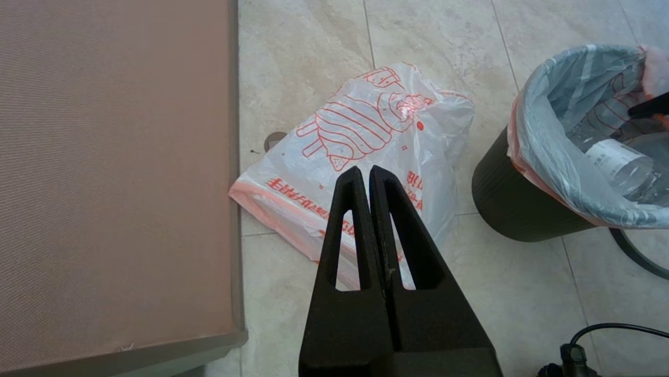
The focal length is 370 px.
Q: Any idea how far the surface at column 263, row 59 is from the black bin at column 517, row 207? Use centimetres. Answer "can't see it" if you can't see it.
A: 66.7 cm
